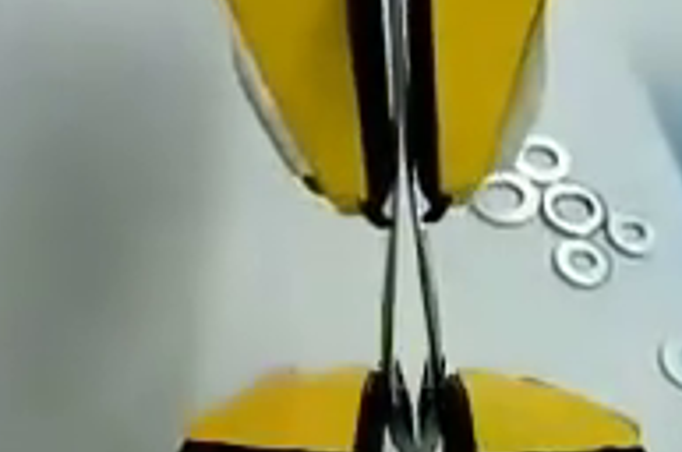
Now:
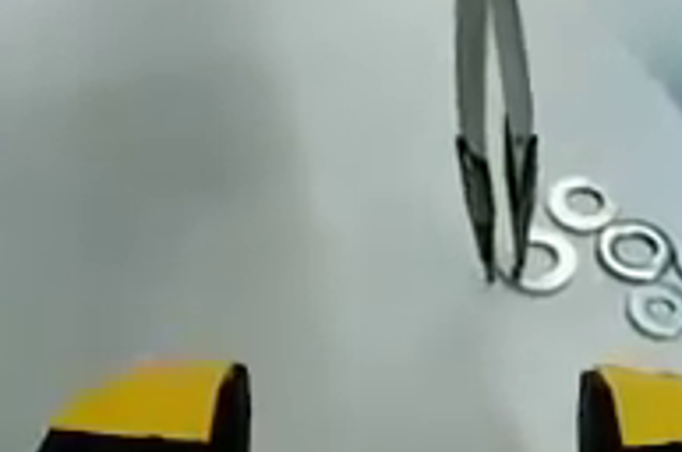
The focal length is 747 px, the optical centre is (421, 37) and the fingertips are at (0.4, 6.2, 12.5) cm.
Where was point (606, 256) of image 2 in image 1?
[547, 207]
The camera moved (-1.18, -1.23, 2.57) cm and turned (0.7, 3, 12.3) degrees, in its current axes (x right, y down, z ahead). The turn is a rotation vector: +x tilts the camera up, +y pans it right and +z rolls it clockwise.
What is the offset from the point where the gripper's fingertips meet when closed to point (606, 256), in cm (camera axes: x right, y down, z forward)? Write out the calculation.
In image 1: (547, 207)
Lens distortion: too large to triangulate
Estimated depth: about 17.5 cm
Right of the camera: about 4.6 cm
Down from the camera: about 5.4 cm
From the fingertips = (right, down, depth) - fingertips = (4.6, 5.4, 17.5) - (0.4, 6.2, 12.5) = (4.2, -0.8, 5.0) cm
Would closing now pinch that exact spot? no
